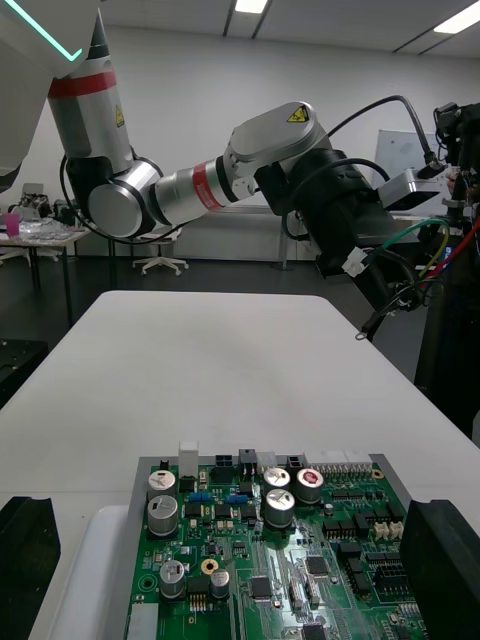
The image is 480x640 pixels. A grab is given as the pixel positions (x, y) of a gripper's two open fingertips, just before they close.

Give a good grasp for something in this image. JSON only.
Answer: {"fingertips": [[256, 476], [294, 532]]}

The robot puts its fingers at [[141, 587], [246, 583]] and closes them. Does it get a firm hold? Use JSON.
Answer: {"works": true}

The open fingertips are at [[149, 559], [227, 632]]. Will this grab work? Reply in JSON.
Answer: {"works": true}

